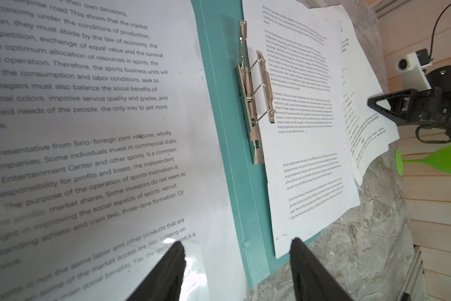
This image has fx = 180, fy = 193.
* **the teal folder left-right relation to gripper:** Left.
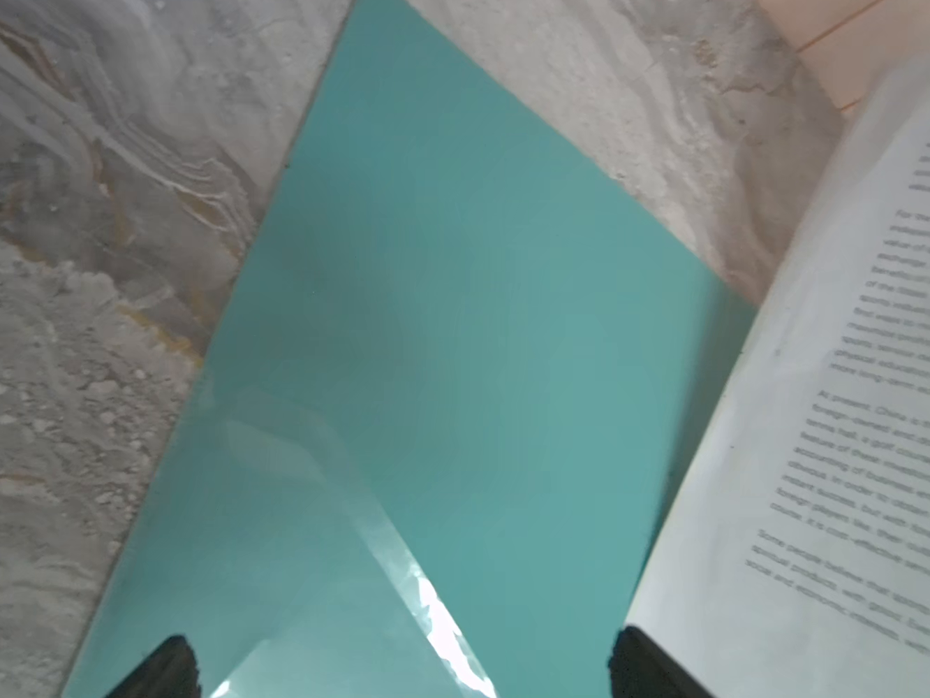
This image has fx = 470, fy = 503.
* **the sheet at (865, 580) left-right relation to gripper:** Right.
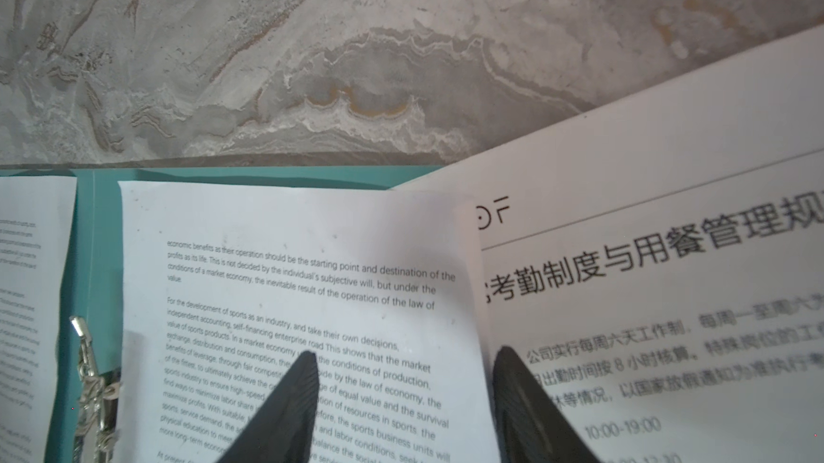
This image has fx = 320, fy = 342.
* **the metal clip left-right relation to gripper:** Left.
